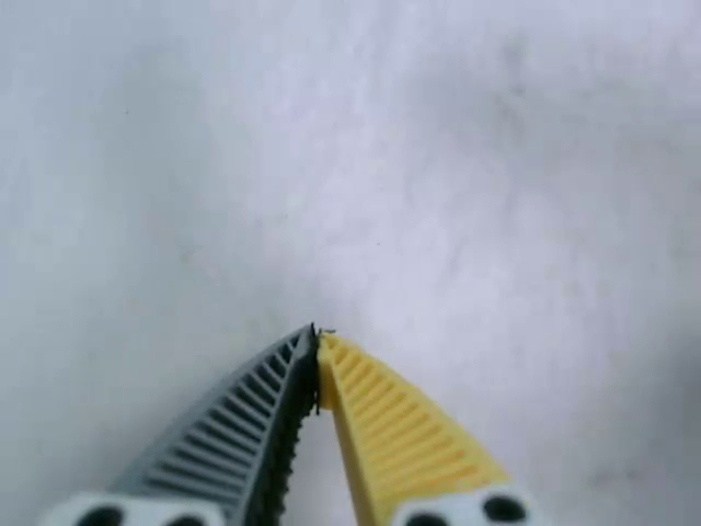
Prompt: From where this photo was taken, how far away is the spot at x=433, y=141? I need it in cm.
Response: approx. 15.4 centimeters

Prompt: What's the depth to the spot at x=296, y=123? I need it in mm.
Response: approx. 160 millimeters

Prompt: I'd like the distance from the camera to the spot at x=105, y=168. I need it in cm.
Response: approx. 16.4 centimeters

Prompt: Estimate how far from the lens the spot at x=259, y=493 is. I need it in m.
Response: approx. 0.081 meters

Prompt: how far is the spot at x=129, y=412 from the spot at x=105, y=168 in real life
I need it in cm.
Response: approx. 7.9 centimeters

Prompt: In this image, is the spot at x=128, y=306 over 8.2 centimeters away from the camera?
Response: yes

